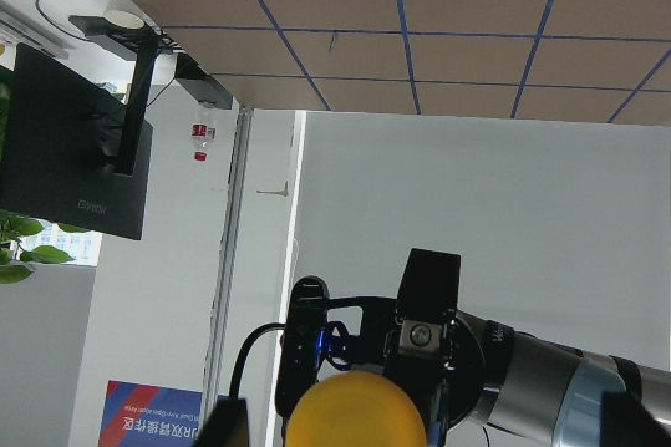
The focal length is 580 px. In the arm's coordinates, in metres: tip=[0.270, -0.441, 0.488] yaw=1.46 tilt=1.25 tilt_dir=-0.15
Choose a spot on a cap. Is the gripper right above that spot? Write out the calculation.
Cap: pixel (356, 436)
Going straight down, the gripper lands: above the image
Error right in the image ~ -0.016 m
Error up in the image ~ -0.006 m
Image right, in the arm's axes = (cos(yaw), sin(yaw)) = (cos(1.46), sin(1.46)) = (0.111, 0.994)
Image up, in the arm's axes = (-sin(yaw), cos(yaw)) = (-0.994, 0.111)
Move = error right * image right + error up * image up = -0.016 * (0.111, 0.994) + (-0.006) * (-0.994, 0.111) = (0.004, -0.017) m
Goal = tip + move = (0.270, -0.441) + (0.004, -0.017) = (0.274, -0.458) m
Length of the move = sqrt(0.004**2 + (-0.017)**2) = 0.017 m
Lined up (within 0.02 m)? 0.017 < 0.02, so yes
